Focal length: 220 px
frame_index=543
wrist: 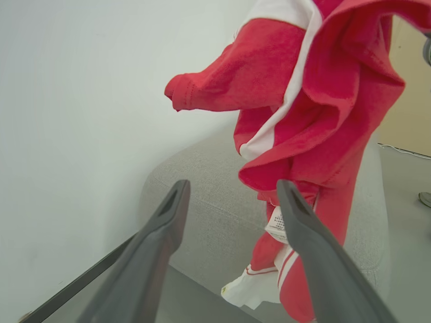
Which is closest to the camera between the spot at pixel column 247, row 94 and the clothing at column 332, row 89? clothing at column 332, row 89
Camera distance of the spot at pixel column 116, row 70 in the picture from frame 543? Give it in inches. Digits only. 19.0
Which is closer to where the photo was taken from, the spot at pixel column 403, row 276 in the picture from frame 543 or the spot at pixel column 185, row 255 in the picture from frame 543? spot at pixel column 185, row 255 in the picture from frame 543
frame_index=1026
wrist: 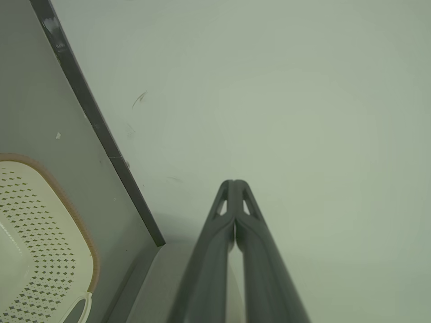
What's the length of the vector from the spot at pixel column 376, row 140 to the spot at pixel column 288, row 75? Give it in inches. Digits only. 10.3
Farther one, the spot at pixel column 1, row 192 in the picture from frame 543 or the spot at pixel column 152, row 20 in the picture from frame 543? spot at pixel column 152, row 20 in the picture from frame 543
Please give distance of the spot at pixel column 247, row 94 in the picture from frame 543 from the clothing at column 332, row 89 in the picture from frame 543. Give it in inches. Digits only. 2.5
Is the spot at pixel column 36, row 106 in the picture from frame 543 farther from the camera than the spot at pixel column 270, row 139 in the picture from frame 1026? No.
